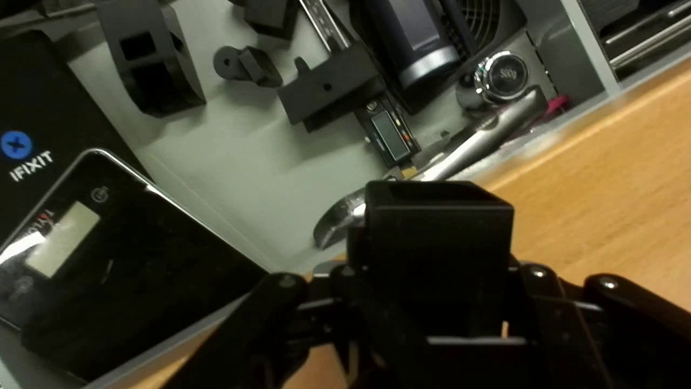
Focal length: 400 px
Could you estimate how far the small bracket at <248, 66> is from the camera?
30.2 centimeters

So how far away from us is the spot at pixel <67, 136> in this picture?
30.9 centimeters

I'd like the distance from the camera to the metal weight at <503, 75>.
29.1 centimeters

For the log: distance between the spot at pixel <282, 290> and the spot at pixel <339, 155>?
24.4 centimeters

